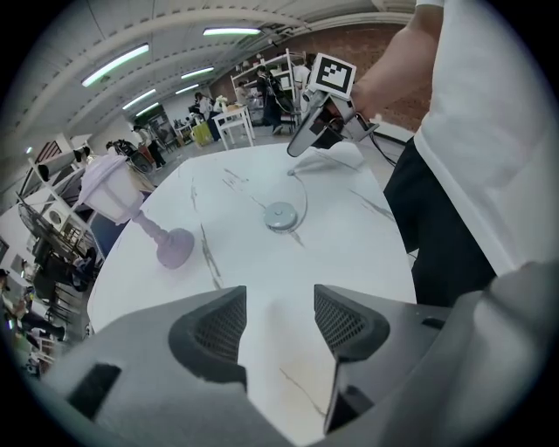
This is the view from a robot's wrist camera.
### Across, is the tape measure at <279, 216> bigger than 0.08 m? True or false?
False.

